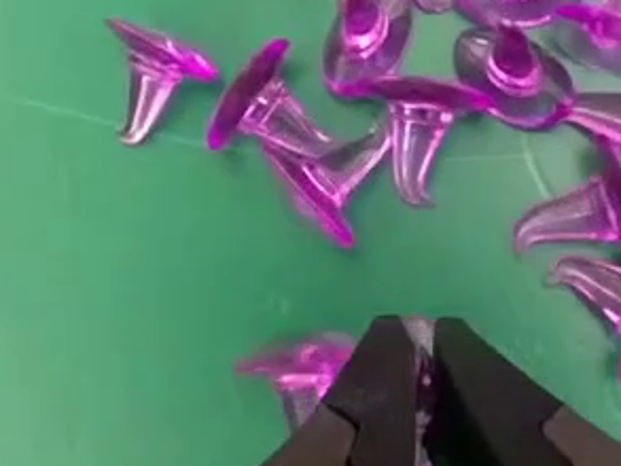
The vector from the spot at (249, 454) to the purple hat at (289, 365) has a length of two centimetres.
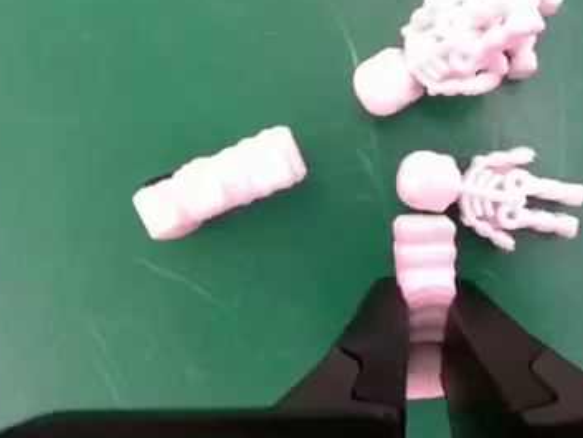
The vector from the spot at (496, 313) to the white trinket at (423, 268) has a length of two centimetres.
